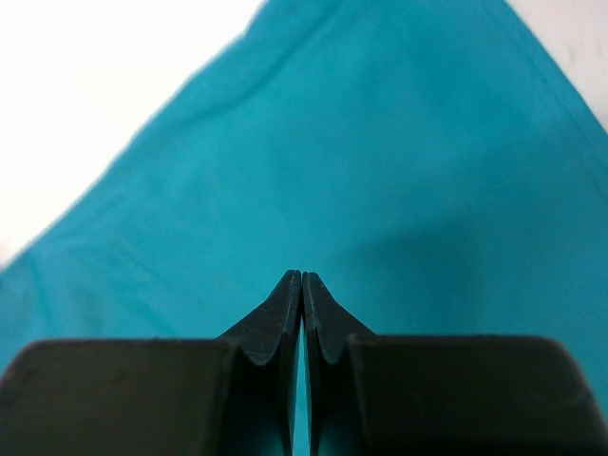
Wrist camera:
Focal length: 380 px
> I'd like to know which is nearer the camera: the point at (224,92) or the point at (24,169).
point at (224,92)
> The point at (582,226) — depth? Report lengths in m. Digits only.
0.19
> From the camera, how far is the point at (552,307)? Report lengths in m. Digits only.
0.20
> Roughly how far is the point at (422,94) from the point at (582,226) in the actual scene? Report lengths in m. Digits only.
0.11
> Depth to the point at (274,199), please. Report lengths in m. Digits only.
0.23
